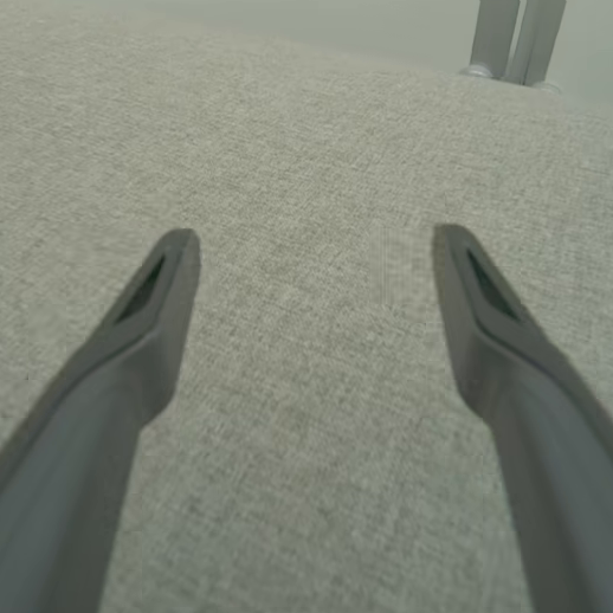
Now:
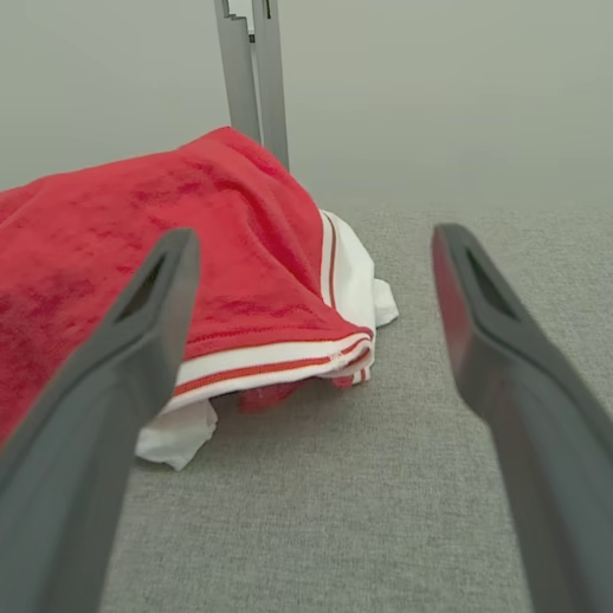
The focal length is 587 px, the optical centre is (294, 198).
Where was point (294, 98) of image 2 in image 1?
out of view
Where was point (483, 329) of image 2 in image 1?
on the gripper
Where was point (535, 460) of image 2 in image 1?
on the gripper
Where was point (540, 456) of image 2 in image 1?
on the gripper
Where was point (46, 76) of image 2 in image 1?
out of view
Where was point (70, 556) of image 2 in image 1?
on the gripper
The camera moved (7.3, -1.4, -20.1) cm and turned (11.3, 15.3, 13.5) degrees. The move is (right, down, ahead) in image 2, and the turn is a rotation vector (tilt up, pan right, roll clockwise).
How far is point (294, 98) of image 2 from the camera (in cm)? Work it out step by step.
Same point in image 1: out of view, so can't triangulate
Depth by eye ~ 76.8 cm
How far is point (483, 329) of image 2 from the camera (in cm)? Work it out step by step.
Same point in image 1: it moves with the camera, so can't triangulate
Depth by eye ~ 8.5 cm
